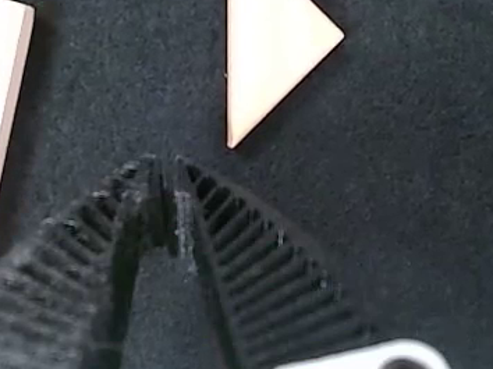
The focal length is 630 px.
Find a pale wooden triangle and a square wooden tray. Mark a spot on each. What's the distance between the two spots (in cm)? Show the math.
Pale wooden triangle: at (270, 34), depth ~ 14.1 cm
Square wooden tray: at (6, 45), depth ~ 14.3 cm
Offset across the image ~ 6.0 cm
Depth offset = 14.3 - 14.1 = 0.2 cm
Total distance = sqrt(offset across the image**2 + depth offset**2) = sqrt(6.0**2 + 0.2**2) = 6.0 cm
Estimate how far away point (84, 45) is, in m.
0.143
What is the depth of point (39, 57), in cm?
14.3
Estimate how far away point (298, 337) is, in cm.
8.7
